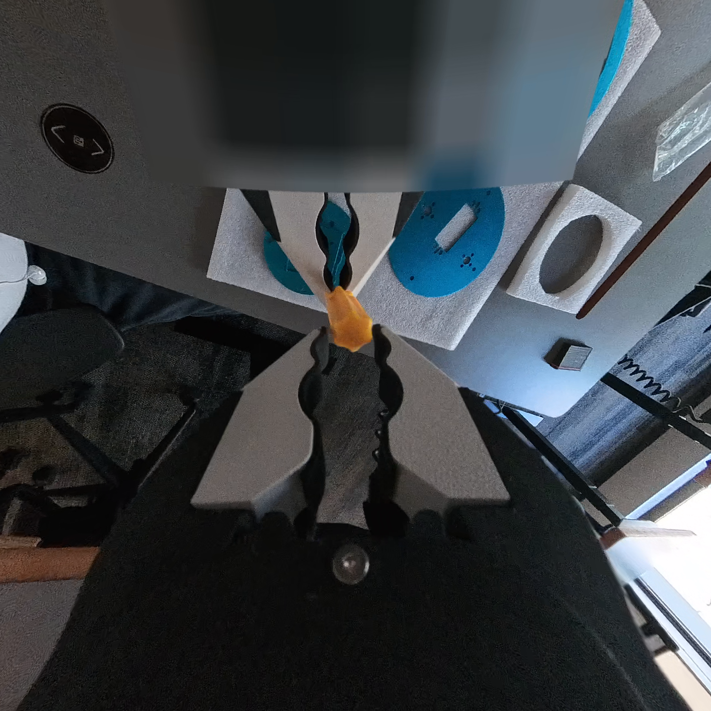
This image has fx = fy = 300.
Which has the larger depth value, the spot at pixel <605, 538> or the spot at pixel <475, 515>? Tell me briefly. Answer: the spot at pixel <605, 538>
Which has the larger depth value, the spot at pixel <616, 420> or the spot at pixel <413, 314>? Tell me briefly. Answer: the spot at pixel <616, 420>
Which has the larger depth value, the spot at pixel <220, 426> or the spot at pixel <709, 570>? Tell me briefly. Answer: the spot at pixel <709, 570>
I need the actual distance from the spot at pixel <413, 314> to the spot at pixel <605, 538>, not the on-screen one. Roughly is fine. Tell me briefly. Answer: I get 114 cm.
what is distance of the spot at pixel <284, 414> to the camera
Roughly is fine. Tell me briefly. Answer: 9 cm, roughly.
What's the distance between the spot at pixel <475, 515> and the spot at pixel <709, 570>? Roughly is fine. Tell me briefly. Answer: Straight line: 373 cm.
